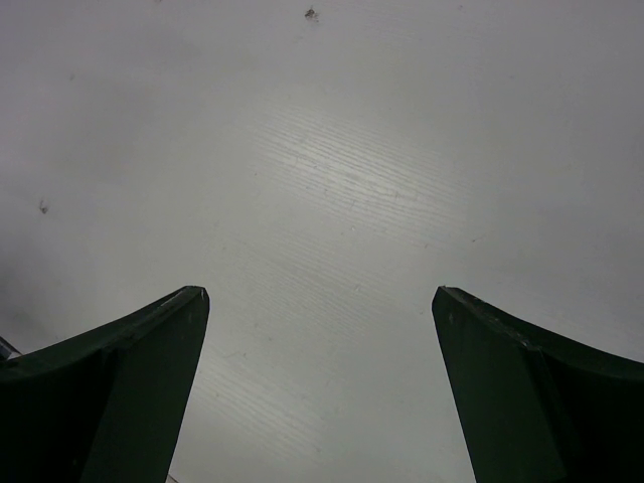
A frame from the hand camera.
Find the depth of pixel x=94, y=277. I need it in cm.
That's 39.7 cm.
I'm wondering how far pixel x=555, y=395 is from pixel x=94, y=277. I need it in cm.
I'd say 42.2 cm.
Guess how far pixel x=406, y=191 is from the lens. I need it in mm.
I'd estimate 327 mm.
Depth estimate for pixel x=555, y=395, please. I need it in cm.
It's about 7.2 cm away.
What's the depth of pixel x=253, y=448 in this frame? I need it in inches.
Depth: 12.6 in.
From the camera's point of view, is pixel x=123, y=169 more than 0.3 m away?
yes
